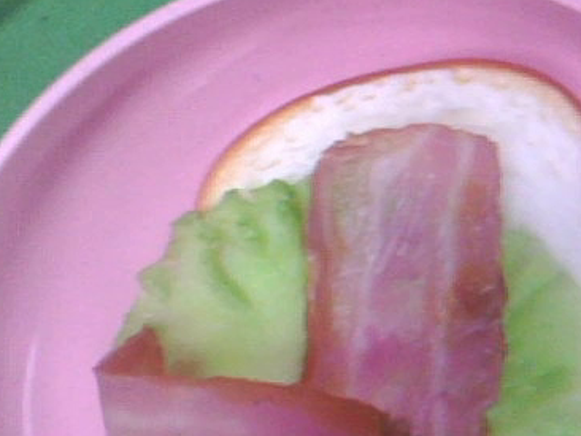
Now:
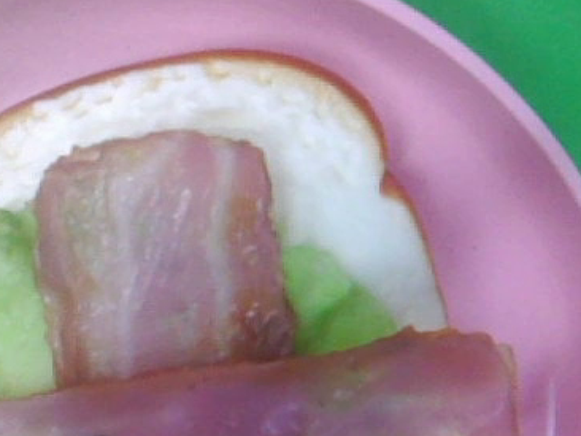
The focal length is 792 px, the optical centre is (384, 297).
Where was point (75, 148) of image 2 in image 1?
[349, 134]
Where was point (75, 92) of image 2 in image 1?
[346, 90]
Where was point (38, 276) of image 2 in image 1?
[305, 238]
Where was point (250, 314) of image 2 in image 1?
[469, 287]
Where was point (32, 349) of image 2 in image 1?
[291, 299]
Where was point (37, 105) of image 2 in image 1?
[316, 99]
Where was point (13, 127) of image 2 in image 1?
[294, 115]
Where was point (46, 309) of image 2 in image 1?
[308, 267]
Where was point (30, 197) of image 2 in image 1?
[307, 173]
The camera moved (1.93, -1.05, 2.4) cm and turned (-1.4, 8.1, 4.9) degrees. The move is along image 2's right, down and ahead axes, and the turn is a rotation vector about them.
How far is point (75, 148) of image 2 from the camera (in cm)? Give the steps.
Match in image 1: (349, 134)
Lens distortion: small
Corrected for the turn = (349, 134) rotated by (1.4, -8.1, -4.9) degrees = (220, 119)
Parallax in x = 220 - 75 = 145 px
Pixels from centre = 220 - 384 = -164 px
Depth = (focal length * move right - pixels from centre * move ahead) / parallax = (792 * 1.93 - (-164) * 2.4) / 145 = (1528.56 - (-393.6)) / 145 = 1922.16 / 145 = 13.3 cm
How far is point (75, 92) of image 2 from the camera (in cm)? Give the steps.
Match in image 1: (346, 90)
Lens distortion: small
Corrected for the turn = (346, 90) rotated by (1.4, -8.1, -4.9) degrees = (213, 74)
Parallax in x = 213 - 75 = 138 px
Pixels from centre = 213 - 384 = -171 px
Depth = (focal length * move right - pixels from centre * move ahead) / parallax = (792 * 1.93 - (-171) * 2.4) / 138 = (1528.56 - (-410.4)) / 138 = 1938.96 / 138 = 14.1 cm
